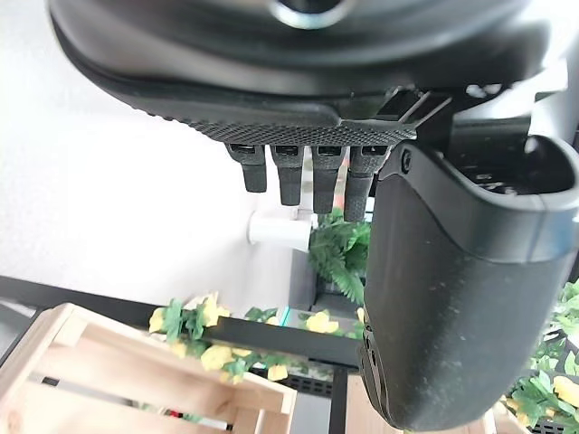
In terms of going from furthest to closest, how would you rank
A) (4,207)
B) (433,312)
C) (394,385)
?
(4,207)
(394,385)
(433,312)

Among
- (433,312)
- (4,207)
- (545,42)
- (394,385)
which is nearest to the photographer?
(545,42)

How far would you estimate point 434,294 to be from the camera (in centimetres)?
6.1

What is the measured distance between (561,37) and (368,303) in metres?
0.087

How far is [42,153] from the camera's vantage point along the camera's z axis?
2.051 feet

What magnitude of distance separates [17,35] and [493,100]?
87.2 centimetres

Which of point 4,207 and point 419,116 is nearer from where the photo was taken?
point 419,116

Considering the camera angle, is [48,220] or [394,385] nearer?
[394,385]

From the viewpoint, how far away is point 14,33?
53.4 centimetres

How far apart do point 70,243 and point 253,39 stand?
2.959ft

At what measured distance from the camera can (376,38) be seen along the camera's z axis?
4.2 centimetres

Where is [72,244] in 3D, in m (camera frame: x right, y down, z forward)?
(-0.605, 0.047, 0.719)

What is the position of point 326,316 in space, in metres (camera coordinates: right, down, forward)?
(0.031, 0.124, 0.378)

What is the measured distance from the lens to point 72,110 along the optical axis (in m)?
0.686

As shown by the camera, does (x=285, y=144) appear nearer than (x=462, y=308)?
No

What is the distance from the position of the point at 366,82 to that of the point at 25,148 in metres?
0.833

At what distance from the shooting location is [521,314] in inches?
2.20

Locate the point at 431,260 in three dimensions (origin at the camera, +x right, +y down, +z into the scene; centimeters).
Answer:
(2.8, 0.7, 6.0)

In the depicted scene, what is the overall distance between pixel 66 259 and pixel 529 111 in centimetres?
93.0

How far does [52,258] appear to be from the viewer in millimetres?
670

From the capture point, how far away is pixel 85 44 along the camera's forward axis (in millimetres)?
49

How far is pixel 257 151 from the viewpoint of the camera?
11.9 centimetres

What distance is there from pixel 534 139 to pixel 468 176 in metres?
0.014
